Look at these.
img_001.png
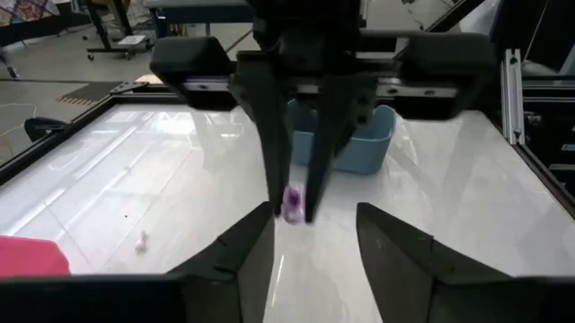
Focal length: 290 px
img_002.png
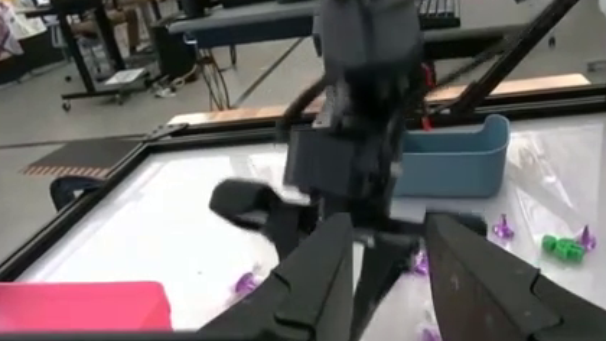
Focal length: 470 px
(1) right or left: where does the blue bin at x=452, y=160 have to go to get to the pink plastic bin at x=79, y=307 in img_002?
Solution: left
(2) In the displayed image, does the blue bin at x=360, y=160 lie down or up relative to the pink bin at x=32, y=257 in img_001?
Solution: up
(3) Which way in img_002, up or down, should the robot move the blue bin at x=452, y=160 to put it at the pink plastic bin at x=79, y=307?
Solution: down
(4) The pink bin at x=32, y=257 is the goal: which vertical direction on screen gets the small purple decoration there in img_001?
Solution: down
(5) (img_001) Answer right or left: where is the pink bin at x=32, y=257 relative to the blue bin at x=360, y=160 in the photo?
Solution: left
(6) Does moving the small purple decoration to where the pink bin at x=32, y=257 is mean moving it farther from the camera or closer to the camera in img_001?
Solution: farther
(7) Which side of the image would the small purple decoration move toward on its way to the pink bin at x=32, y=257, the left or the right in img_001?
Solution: left
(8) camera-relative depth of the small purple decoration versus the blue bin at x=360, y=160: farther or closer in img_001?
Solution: closer
